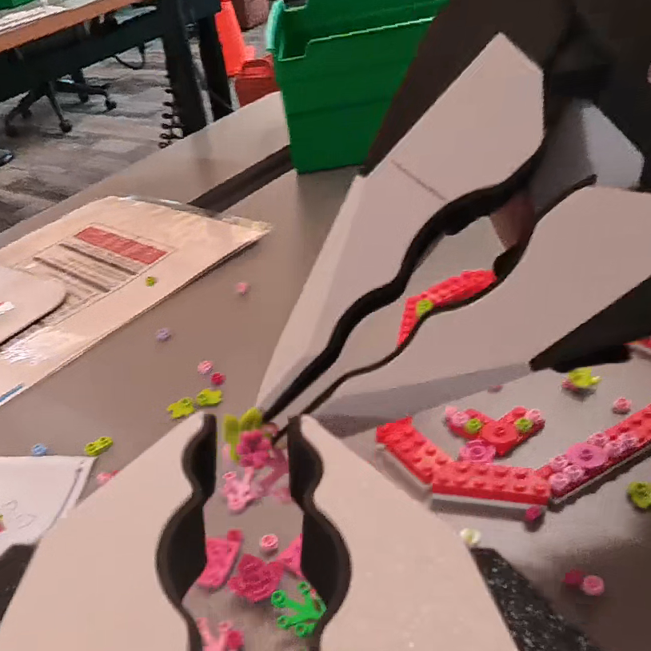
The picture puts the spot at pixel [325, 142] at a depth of 0.629 m.
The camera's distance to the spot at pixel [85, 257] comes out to 0.549 m.
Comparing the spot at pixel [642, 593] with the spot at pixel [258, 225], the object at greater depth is the spot at pixel [258, 225].
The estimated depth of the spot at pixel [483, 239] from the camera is 0.492 m.
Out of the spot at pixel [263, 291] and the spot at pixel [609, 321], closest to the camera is the spot at pixel [609, 321].
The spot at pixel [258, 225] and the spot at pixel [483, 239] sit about 0.173 m from each other.
